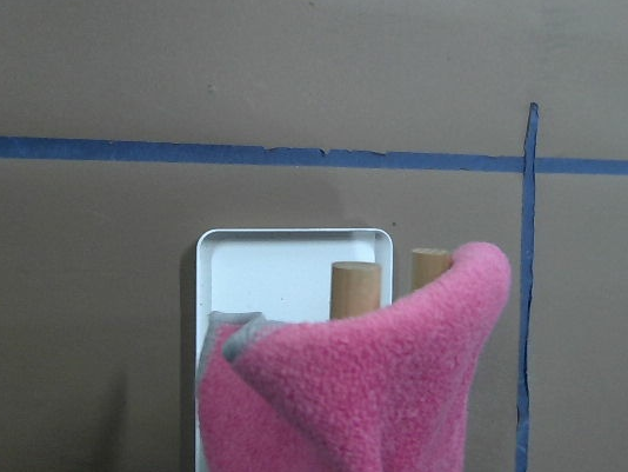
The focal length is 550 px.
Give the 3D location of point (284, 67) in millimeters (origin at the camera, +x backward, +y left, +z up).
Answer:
(-288, 16, 89)

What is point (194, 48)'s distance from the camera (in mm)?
274

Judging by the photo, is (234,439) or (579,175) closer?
(234,439)

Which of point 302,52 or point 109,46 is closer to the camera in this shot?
point 109,46

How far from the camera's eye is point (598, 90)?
349 mm

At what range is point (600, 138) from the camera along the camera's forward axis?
0.35 metres

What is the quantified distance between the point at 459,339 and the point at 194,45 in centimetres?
20.7

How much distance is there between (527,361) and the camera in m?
0.35

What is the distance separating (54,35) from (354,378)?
8.69 inches

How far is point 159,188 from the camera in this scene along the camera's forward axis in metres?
0.27

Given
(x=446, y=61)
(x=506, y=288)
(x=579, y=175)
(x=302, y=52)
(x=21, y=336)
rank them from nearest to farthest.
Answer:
(x=506, y=288) → (x=21, y=336) → (x=302, y=52) → (x=446, y=61) → (x=579, y=175)

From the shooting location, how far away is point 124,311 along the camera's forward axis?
0.27 m

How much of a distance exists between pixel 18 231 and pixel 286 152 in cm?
13.4

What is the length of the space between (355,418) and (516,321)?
0.797ft

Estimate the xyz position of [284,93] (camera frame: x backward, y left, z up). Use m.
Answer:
(-0.289, 0.016, 0.075)

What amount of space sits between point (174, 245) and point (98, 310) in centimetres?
4.7

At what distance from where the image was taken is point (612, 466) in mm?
374

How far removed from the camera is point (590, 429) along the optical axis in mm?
366

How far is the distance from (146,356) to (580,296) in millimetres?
271

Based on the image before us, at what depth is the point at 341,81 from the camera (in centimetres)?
29.8

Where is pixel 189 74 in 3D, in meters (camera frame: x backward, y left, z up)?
(-0.274, 0.062, 0.081)

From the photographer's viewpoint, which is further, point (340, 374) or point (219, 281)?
point (219, 281)

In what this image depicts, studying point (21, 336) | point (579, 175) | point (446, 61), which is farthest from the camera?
point (579, 175)
